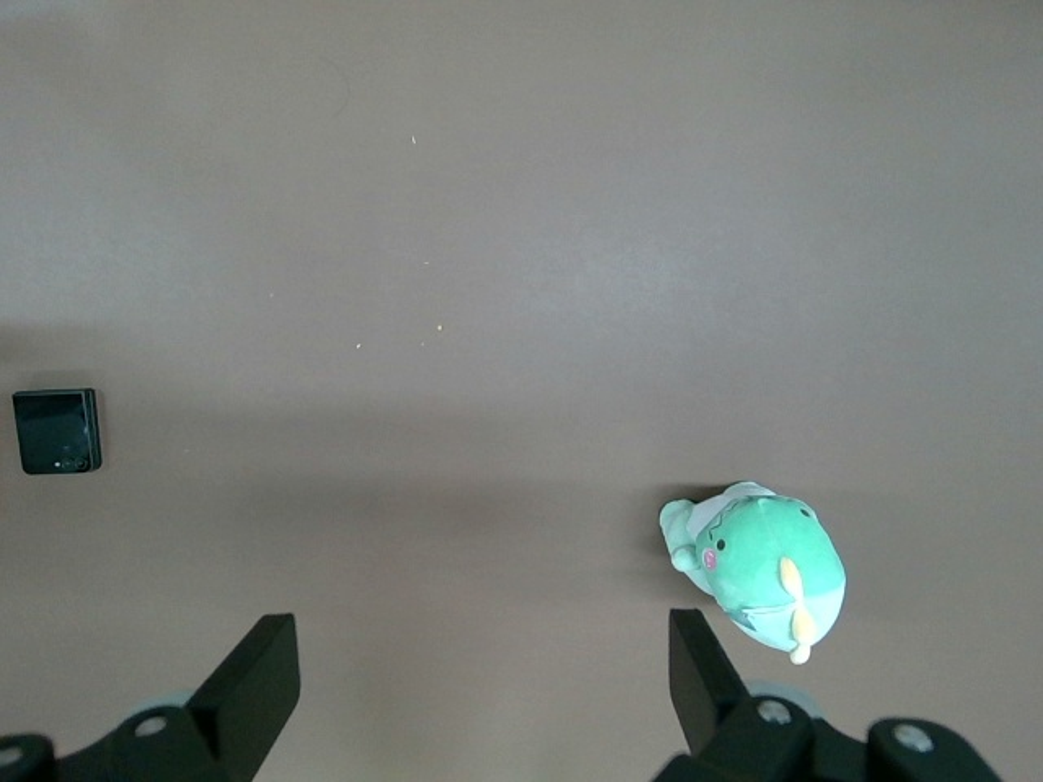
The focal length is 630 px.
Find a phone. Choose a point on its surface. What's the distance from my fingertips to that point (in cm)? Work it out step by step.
Where the fingertips would meet: at (483, 623), depth ≈ 16.4 cm
Phone: at (59, 430), depth ≈ 61.7 cm
Ahead = object depth − fingertip depth = 61.7 − 16.4 = 45.3 cm
Right of the fingertips ≈ -45.0 cm
Down from the fingertips ≈ -2.3 cm
Total distance = √(ahead² + right² + down²) = √(45.3² + (-45.0)² + (-2.3)²) = 63.9 cm
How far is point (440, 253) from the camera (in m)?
0.606
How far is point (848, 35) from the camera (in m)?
0.572
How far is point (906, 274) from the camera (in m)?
0.592
